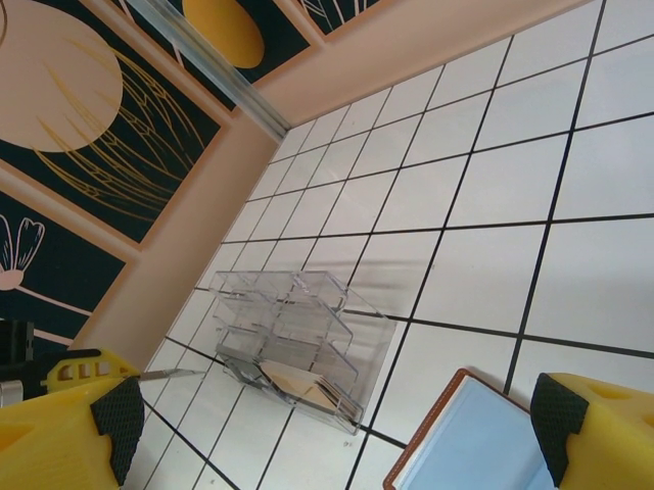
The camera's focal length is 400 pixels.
In terms of distance from the camera, does the point at [339, 154] exceed the point at [575, 19]? (Y/N) Y
In terms of distance from the camera, does the point at [545, 155] exceed the point at [542, 39]? (Y/N) N
In terms of distance from the camera, does the point at [190, 412] exceed the point at [491, 143]? (Y/N) Y
How far back from the lens is the point at [248, 459]? Roughly is fine. 40 cm
